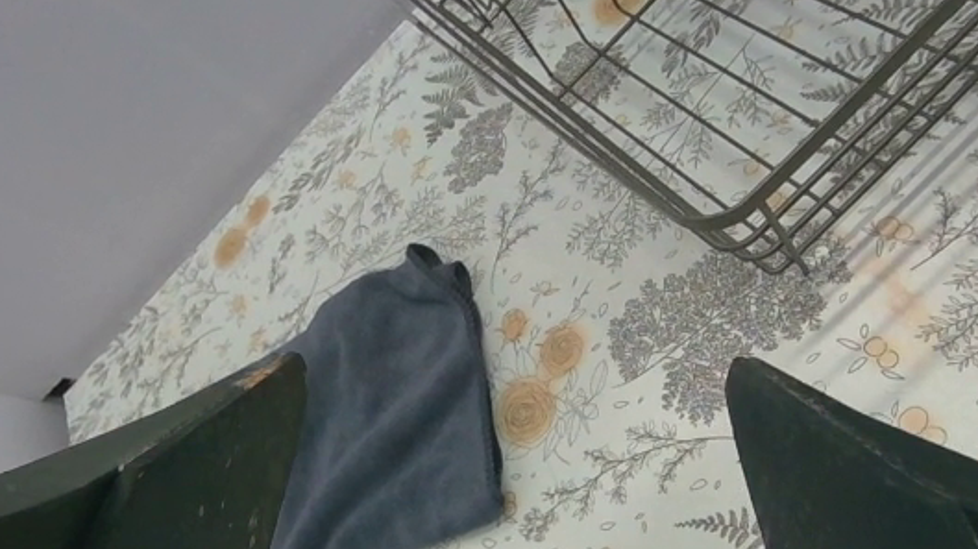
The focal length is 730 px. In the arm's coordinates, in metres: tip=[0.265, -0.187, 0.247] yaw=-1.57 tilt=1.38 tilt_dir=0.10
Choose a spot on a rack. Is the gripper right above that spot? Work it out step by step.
Rack: at (781, 24)
Going straight down, the gripper lands at: (763, 532)
Error right in the image ≈ 0.053 m
Error up in the image ≈ 0.279 m
Image right, in the arm's axes = (cos(yaw), sin(yaw)) = (cos(-1.57), sin(-1.57)) = (0.001, -1.000)
Image up, in the arm's axes = (-sin(yaw), cos(yaw)) = (1.000, 0.001)
Move = error right * image right + error up * image up = 0.053 * (0.001, -1.000) + 0.279 * (1.000, 0.001) = (0.279, -0.053) m
Goal = tip + move = (0.265, -0.187) + (0.279, -0.053) = (0.544, -0.240) m
Length of the move = sqrt(0.279^2 + (-0.053)^2) = 0.284 m
Lined up (within 0.02 m)? 0.284 >= 0.02, so no
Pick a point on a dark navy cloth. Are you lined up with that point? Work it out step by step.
Dark navy cloth: at (398, 463)
Going straight down, the gripper lands at: (763, 532)
Error right in the image ≈ -0.204 m
Error up in the image ≈ 0.053 m
Image right, in the arm's axes = (cos(yaw), sin(yaw)) = (cos(-1.57), sin(-1.57)) = (0.001, -1.000)
Image up, in the arm's axes = (-sin(yaw), cos(yaw)) = (1.000, 0.001)
Move = error right * image right + error up * image up = -0.204 * (0.001, -1.000) + 0.053 * (1.000, 0.001) = (0.053, 0.204) m
Goal = tip + move = (0.265, -0.187) + (0.053, 0.204) = (0.318, 0.017) m
Length of the move = sqrt(0.053^2 + 0.204^2) = 0.211 m
Lined up (within 0.02 m)? 0.211 >= 0.02, so no
